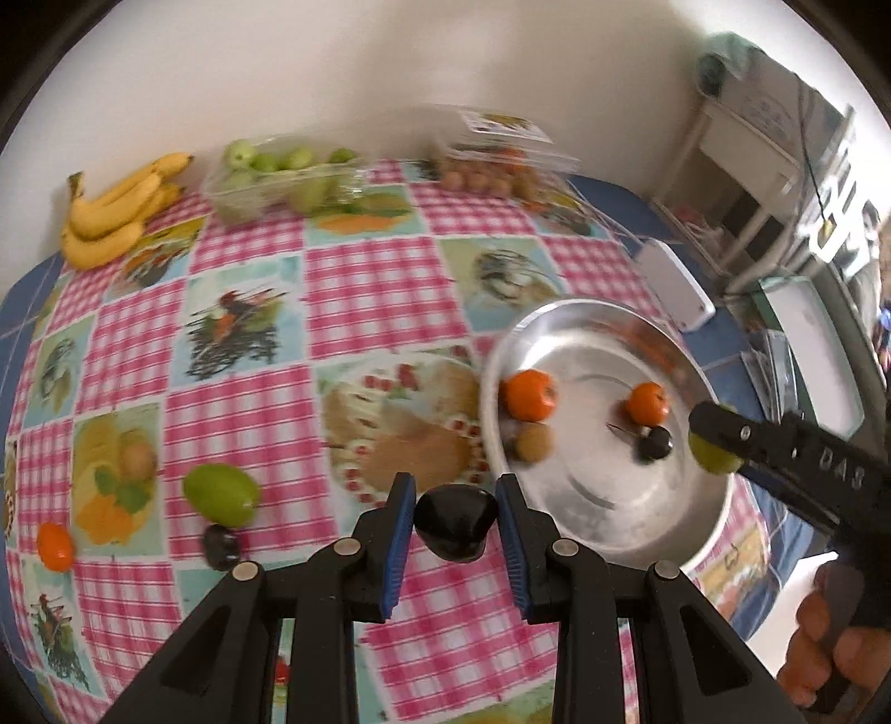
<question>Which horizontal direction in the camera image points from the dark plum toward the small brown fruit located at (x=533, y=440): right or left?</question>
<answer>right</answer>
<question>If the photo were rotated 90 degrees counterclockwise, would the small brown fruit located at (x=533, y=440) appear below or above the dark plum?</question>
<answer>above</answer>
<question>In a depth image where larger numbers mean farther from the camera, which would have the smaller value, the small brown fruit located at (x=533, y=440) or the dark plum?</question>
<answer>the dark plum</answer>
